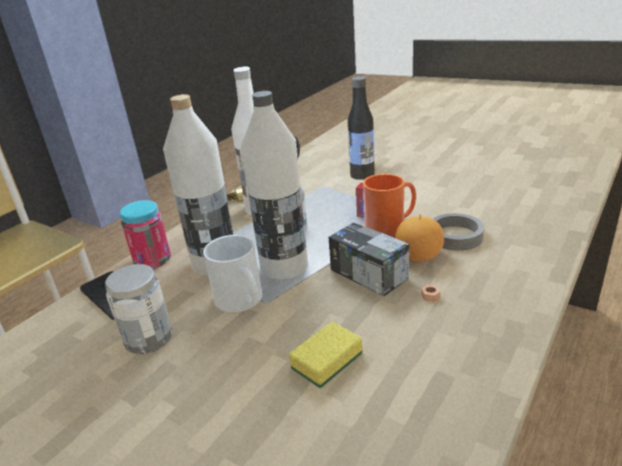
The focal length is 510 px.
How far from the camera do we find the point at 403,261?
836 millimetres

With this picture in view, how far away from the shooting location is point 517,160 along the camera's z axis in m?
1.241

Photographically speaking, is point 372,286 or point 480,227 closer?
point 372,286

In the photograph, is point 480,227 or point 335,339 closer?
point 335,339

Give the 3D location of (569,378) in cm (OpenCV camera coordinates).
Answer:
(87.0, 49.1, 177.4)

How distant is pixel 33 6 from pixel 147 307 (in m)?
2.374

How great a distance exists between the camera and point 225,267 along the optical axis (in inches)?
30.64

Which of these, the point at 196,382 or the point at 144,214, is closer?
the point at 196,382

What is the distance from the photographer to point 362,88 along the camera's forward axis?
113.2cm

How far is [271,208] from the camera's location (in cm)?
82.3

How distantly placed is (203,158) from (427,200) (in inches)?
20.21

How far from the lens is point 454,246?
0.926 m

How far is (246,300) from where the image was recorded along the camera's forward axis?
816 mm

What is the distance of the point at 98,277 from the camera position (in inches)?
36.76

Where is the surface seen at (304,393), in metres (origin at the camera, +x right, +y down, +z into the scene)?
(-0.009, 0.209, 0.666)

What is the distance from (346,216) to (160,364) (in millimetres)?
498

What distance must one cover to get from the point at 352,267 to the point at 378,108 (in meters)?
0.972
